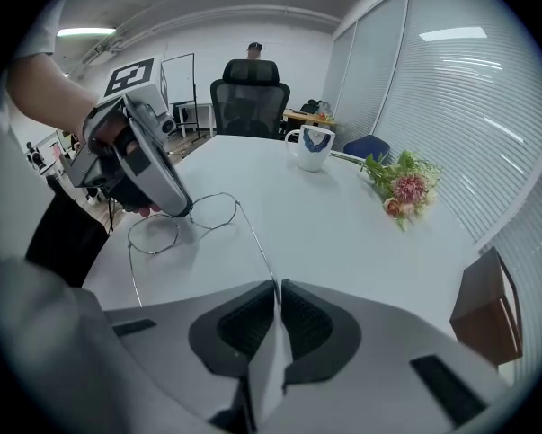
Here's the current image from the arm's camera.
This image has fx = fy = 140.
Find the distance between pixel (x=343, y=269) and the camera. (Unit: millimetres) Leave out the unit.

143

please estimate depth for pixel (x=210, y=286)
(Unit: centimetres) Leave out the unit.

12.0

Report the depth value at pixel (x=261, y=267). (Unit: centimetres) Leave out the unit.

13.9

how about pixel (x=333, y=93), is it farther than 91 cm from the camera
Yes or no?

Yes.

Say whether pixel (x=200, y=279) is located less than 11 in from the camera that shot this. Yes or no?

Yes.

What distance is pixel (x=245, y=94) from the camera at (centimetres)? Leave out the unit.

69.5

